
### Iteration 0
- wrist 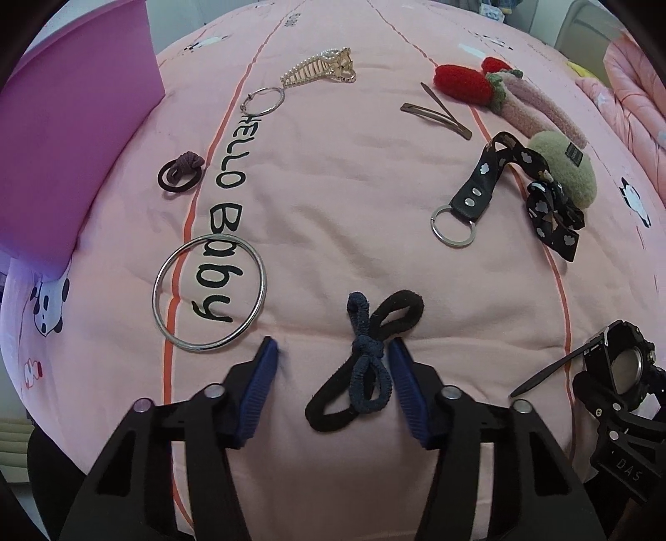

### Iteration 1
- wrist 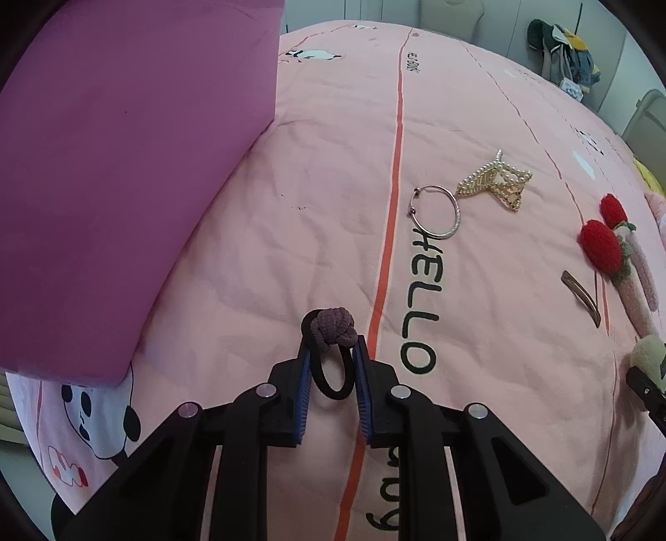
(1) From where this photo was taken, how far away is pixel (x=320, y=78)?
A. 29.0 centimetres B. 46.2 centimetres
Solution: A. 29.0 centimetres
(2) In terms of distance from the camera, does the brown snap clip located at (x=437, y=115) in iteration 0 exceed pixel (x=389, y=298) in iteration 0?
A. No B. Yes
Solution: B. Yes
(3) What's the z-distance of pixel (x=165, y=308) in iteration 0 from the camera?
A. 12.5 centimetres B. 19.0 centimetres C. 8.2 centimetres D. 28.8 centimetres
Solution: A. 12.5 centimetres
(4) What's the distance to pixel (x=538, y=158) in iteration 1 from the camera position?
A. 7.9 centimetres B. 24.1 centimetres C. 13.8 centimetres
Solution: B. 24.1 centimetres
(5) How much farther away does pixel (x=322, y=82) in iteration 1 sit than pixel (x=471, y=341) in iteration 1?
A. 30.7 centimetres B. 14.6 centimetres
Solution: B. 14.6 centimetres
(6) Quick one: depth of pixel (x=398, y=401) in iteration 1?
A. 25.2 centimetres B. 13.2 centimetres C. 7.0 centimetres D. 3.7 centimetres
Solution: C. 7.0 centimetres
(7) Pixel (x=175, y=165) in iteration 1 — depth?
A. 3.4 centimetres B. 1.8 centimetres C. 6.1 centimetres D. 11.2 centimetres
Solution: D. 11.2 centimetres
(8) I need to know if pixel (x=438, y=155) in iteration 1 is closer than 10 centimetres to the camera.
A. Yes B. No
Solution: B. No
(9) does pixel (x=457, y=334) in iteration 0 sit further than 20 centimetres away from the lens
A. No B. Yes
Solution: A. No
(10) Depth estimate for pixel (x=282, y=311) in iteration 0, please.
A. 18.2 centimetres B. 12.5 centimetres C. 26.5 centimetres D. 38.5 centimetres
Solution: B. 12.5 centimetres
